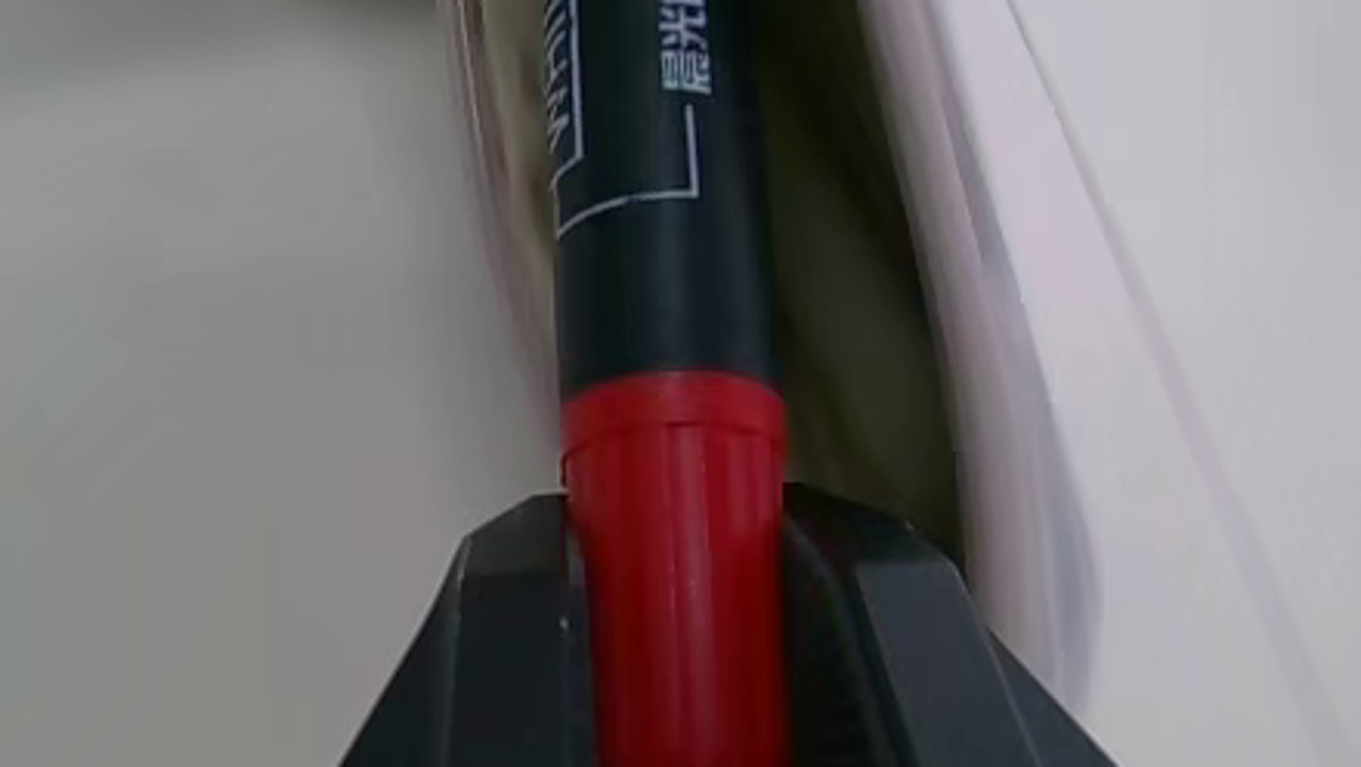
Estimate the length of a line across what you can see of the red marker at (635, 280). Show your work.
Physical size ≈ 1.7 cm
Opposite edges: (555, 285), (767, 272)
Size in the image = √((767 - 555)² + (285 - 272)²) = 212 px
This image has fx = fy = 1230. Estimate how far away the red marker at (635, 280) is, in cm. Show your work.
Distance = focal length × physical size / size in the image = 1230 × 1.7 / 212 = 9.9 cm
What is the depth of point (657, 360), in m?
0.093
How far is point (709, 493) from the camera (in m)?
0.089
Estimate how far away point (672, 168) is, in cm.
9.8
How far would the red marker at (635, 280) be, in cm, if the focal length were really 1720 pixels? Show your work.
Distance = focal length × physical size / size in the image = 1720 × 1.7 / 212 = 13.8 cm
